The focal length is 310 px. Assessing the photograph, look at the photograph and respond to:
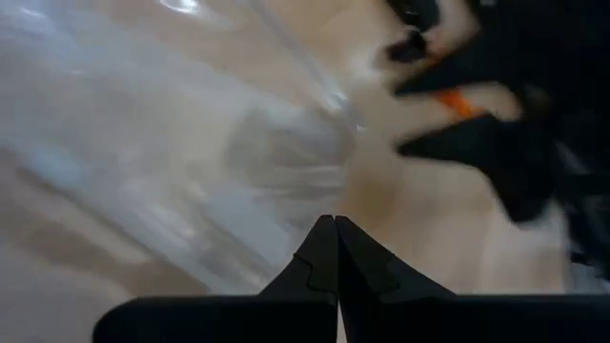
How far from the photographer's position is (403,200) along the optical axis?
233 millimetres

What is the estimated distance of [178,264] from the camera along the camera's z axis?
0.12 meters

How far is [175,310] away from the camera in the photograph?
0.04 m

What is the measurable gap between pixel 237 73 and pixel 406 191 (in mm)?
152

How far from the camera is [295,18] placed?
202mm

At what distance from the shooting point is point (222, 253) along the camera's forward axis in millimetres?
131

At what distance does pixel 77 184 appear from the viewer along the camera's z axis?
4.07 inches

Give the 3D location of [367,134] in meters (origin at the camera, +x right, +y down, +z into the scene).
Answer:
(0.044, -0.028, 0.223)

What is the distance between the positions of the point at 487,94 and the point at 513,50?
0.32 m

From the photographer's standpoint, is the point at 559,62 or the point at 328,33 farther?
the point at 328,33

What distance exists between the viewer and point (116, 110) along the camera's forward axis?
0.12 metres

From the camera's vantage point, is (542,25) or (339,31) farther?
(339,31)

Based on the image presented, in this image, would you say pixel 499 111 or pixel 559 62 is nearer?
pixel 559 62

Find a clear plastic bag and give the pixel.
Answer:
(191, 171)

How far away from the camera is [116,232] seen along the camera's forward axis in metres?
0.11

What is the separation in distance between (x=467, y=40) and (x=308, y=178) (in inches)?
4.49

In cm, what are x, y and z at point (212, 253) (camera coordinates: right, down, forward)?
(-3.9, 3.3, 12.8)
